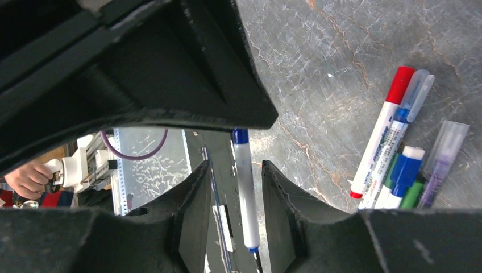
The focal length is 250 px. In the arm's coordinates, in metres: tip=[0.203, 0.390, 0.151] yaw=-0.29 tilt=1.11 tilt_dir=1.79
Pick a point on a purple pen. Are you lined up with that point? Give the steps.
Purple pen: at (454, 130)
Going straight down, the gripper lands at: (337, 154)
Offset right in the picture: about 0.092 m
Offset up in the picture: about 0.022 m
Picture right, in the arm's axes = (cos(yaw), sin(yaw)) = (cos(-0.29), sin(-0.29)) = (0.958, -0.286)
Picture up, in the arm's axes = (-sin(yaw), cos(yaw)) = (0.286, 0.958)
Move = offset right * picture right + offset up * picture up = 0.092 * (0.958, -0.286) + 0.022 * (0.286, 0.958) = (0.094, -0.005) m
Goal = tip + move = (0.203, 0.390) + (0.094, -0.005) = (0.297, 0.385) m
Length of the move = sqrt(0.094^2 + (-0.005)^2) = 0.094 m
Lined up (within 0.02 m)? 0.094 >= 0.02, so no
